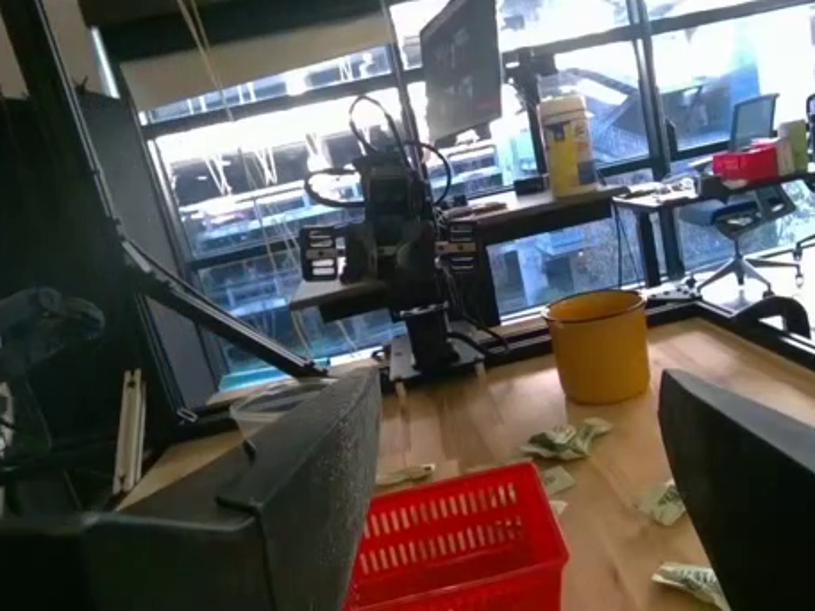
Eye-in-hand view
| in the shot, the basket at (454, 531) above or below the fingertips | Below. |
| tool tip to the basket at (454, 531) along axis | 228 mm. |
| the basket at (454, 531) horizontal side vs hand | Left. |
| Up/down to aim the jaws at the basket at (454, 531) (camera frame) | Down. |
